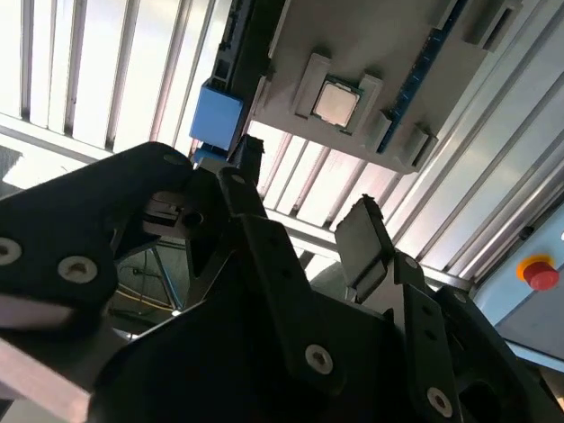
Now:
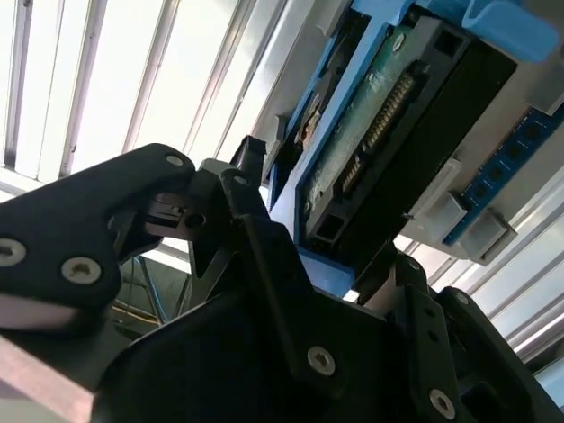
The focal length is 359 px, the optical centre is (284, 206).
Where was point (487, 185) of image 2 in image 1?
[404, 97]
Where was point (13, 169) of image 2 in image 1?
[28, 121]
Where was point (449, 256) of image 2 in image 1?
[394, 174]
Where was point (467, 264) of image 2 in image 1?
[411, 180]
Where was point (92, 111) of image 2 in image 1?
[86, 66]
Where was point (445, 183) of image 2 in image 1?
[372, 99]
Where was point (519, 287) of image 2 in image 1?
[461, 200]
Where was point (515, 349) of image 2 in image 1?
[471, 263]
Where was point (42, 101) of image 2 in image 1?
[47, 61]
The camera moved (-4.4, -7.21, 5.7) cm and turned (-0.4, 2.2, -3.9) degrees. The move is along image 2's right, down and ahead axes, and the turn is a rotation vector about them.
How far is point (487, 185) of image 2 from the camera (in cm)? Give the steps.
Match in image 1: (404, 97)
Lens distortion: small
Corrected for the turn = (404, 97) rotated by (0.4, -2.2, 3.9) degrees = (396, 103)
Disparity in x = 396 - 487 = -91 px
Pixels from centre = 396 - 284 = 112 px
Depth = (focal length · move right - pixels from centre · move ahead) / disparity = (359 · (-4.4) - 112 · 5.7) / (-91) = (-1579.6 - 638.4) / (-91) = -2218 / (-91) = 24.4 cm
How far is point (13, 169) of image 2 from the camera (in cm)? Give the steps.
Match in image 1: (28, 121)
Lens distortion: small
Corrected for the turn = (28, 121) rotated by (0.4, -2.2, 3.9) degrees = (13, 98)
Disparity in y = 98 - 169 = -71 px
Pixels from centre = 98 - 206 = -108 px
Depth = (focal length · move down - pixels from centre · move ahead) / disparity = (359 · (-7.21) - (-108) · 5.7) / (-71) = (-2588.39 - (-615.6)) / (-71) = -1972.79 / (-71) = 27.8 cm
